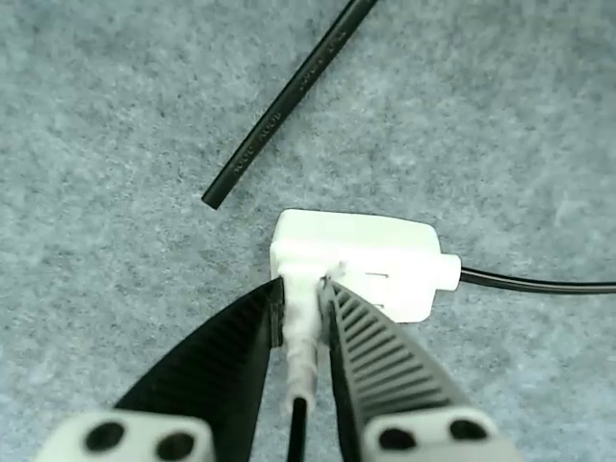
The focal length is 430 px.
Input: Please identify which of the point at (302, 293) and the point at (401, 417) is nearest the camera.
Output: The point at (401, 417)
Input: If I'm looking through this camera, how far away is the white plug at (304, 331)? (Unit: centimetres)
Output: 12.5 centimeters
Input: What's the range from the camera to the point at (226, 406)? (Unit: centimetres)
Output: 8.6 centimeters
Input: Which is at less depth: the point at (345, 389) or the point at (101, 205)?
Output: The point at (345, 389)
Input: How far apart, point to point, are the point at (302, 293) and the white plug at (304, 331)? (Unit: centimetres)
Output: 1.3 centimeters
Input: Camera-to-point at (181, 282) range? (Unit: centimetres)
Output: 16.9 centimeters
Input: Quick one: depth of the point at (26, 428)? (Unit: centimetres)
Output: 19.1 centimeters
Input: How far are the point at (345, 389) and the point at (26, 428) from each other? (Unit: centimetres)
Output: 17.1 centimeters
